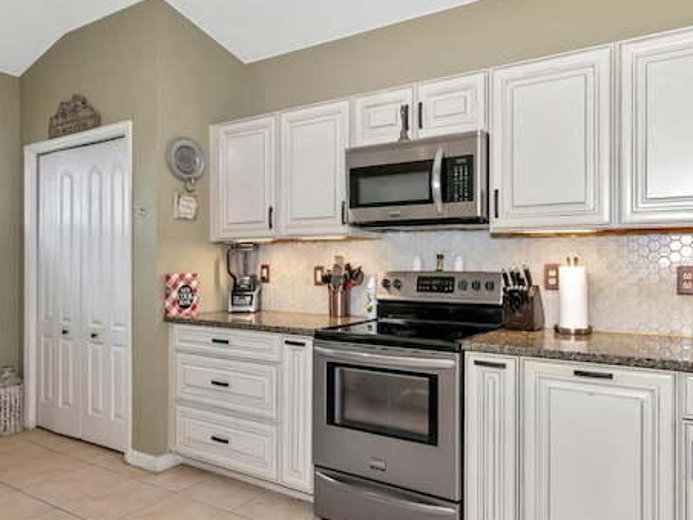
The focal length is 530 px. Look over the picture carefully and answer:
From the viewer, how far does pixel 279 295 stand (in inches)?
146

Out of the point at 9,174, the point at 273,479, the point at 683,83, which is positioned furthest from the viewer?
the point at 9,174

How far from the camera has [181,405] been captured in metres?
3.33

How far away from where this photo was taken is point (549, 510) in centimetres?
200

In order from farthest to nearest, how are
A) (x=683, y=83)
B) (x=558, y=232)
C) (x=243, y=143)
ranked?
(x=243, y=143) > (x=558, y=232) > (x=683, y=83)

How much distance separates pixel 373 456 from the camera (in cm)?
242

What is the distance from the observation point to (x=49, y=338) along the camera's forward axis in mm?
4157

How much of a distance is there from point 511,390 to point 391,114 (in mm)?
1551

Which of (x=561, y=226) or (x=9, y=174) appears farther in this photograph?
(x=9, y=174)

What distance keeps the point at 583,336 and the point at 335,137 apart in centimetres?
169

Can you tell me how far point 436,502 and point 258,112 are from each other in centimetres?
285

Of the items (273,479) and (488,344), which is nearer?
(488,344)

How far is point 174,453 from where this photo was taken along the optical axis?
11.1 feet

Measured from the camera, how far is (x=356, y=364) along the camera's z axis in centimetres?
247

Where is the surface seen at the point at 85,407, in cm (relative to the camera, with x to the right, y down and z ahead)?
(-184, 104, 386)

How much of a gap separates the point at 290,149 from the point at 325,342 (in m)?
1.25

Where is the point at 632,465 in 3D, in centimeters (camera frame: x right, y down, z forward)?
(104, 75, 183)

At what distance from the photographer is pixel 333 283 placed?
3.27m

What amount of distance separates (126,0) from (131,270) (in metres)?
1.73

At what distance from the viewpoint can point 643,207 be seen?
6.86 feet

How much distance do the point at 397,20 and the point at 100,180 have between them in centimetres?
226

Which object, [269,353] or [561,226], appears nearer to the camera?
[561,226]

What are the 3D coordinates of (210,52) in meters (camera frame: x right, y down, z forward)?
(-0.92, -1.41, 3.70)
